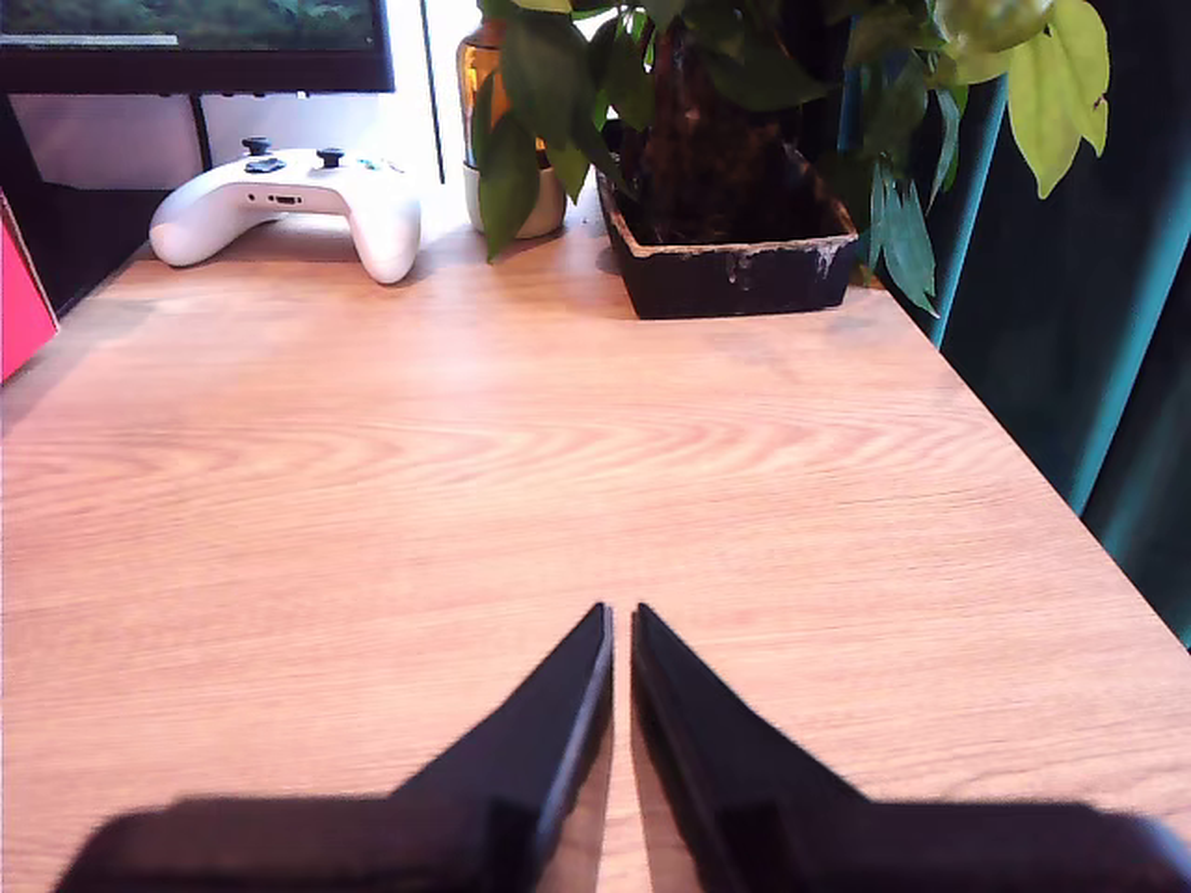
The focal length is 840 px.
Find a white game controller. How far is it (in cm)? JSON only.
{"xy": [213, 209], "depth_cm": 50.3}
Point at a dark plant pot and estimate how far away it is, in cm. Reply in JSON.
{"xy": [763, 278], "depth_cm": 44.3}
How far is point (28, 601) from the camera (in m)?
0.290
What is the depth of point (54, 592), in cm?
29.4
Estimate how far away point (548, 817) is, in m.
0.077
